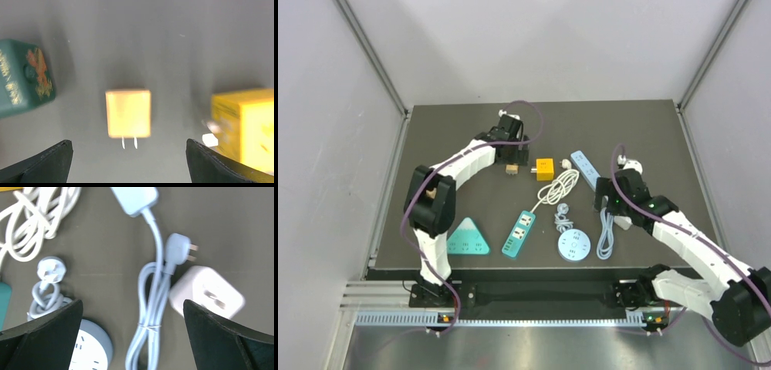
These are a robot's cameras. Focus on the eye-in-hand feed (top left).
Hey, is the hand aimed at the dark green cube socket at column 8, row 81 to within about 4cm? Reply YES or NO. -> NO
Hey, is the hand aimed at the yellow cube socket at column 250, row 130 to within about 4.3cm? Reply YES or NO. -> NO
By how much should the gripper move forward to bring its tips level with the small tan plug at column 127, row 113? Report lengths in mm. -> 37mm
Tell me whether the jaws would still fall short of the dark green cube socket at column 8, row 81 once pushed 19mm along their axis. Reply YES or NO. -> YES
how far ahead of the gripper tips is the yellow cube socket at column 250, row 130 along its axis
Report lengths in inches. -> 0.4in
